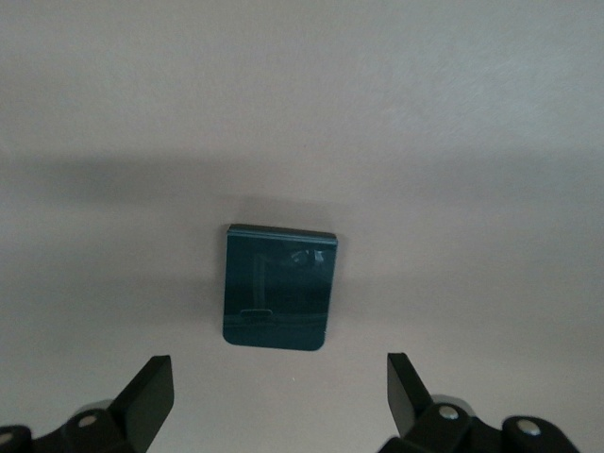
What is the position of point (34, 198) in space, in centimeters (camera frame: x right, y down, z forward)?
(-17.7, -1.9, 23.7)

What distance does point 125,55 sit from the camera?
21.6 cm

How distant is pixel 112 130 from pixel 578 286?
0.334 metres

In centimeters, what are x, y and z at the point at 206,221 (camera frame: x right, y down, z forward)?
(-6.5, -0.4, 24.3)

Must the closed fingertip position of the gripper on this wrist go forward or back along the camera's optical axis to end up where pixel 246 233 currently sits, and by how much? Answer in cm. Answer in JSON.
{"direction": "forward", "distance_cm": 6.6}

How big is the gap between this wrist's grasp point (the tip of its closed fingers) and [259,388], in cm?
13.3

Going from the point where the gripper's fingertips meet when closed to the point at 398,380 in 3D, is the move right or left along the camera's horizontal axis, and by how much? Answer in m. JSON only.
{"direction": "right", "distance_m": 0.044}

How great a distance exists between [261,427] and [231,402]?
3.3 centimetres

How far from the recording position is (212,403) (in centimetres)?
28.1

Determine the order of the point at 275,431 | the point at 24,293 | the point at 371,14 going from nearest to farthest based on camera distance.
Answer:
the point at 371,14
the point at 24,293
the point at 275,431

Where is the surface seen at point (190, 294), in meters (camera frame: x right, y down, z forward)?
(-0.080, 0.047, 0.257)

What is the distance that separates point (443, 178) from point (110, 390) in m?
0.288

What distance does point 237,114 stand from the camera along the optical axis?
22.6cm

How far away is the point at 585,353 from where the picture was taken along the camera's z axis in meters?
0.274

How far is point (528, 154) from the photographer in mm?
235

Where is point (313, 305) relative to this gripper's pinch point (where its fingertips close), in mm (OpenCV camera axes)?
(17, -8, 79)

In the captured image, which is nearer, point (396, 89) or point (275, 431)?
point (396, 89)

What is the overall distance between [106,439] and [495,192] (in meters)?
0.244

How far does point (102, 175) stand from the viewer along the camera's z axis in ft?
0.768

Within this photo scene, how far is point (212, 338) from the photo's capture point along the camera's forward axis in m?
0.266

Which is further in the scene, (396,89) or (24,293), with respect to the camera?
(24,293)

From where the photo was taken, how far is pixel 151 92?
222 mm

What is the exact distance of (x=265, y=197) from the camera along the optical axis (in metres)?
0.240

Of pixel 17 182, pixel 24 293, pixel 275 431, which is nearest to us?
pixel 17 182

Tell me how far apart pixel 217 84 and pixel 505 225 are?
210 mm

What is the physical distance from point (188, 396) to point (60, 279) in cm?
12.7

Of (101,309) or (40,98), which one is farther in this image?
(101,309)
